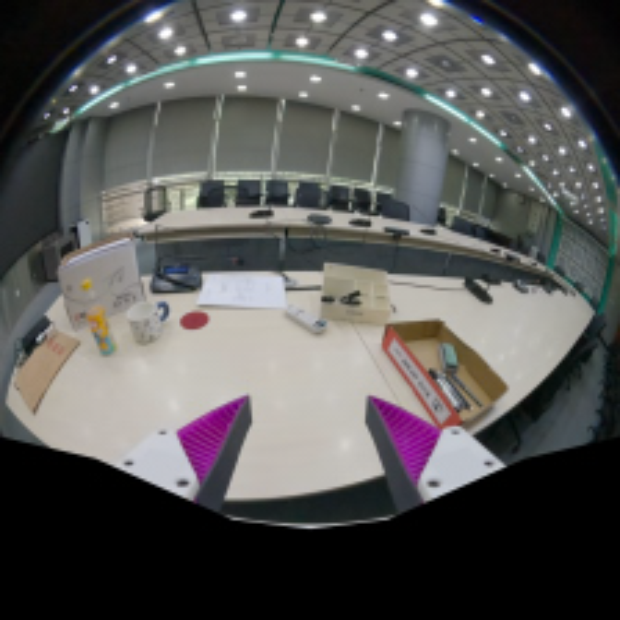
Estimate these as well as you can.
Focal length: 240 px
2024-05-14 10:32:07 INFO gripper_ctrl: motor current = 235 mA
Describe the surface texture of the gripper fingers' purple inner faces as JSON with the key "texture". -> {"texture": "ridged"}
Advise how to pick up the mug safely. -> Grip the mug gently by its handle or around its body and keep it upright in case it holds liquid.
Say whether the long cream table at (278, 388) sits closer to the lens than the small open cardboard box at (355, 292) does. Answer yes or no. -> Yes.
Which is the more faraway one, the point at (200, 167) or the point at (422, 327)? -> point at (200, 167)
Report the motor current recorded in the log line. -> The log line records a motor current of 235 mA.
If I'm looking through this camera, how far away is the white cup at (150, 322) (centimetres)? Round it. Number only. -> 53
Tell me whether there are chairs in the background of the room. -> Yes, there are chairs.
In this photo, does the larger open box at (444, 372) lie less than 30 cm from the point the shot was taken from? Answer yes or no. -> No.
